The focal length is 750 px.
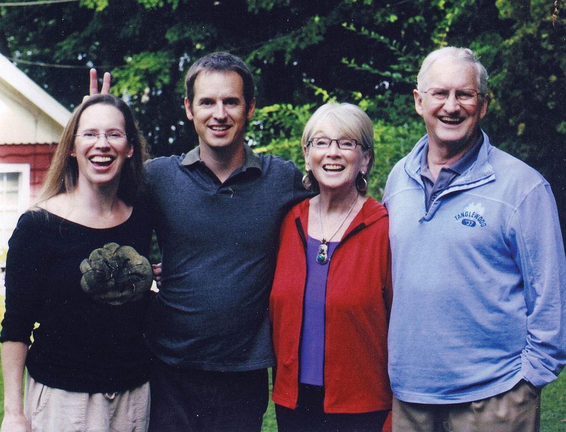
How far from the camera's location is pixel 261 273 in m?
3.39

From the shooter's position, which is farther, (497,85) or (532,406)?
(497,85)

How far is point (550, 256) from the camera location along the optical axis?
2951 millimetres

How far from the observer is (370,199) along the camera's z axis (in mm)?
3455

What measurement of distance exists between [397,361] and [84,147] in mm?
1578

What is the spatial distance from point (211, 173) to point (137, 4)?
36.2 ft

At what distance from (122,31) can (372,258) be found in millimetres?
11248

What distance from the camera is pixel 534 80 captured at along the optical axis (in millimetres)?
8445

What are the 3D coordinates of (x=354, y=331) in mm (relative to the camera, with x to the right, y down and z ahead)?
(304, 492, 3195)

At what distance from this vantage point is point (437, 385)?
10.1 ft

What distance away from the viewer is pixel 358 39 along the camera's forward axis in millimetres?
13109

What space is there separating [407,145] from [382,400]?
5.01 metres

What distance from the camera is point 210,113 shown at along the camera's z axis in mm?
3398

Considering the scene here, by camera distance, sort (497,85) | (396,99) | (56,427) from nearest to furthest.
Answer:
(56,427) < (497,85) < (396,99)

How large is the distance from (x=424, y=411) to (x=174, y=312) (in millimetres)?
1158

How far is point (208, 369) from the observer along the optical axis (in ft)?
10.8

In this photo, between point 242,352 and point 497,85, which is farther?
point 497,85

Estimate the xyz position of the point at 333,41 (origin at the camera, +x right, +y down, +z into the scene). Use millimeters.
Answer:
(875, -3052, 13164)

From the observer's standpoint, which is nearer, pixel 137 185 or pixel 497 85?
pixel 137 185

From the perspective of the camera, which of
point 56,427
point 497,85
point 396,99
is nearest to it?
point 56,427

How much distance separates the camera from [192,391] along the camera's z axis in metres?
3.38

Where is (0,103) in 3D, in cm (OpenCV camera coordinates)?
(-382, -153, 1016)

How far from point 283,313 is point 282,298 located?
7cm
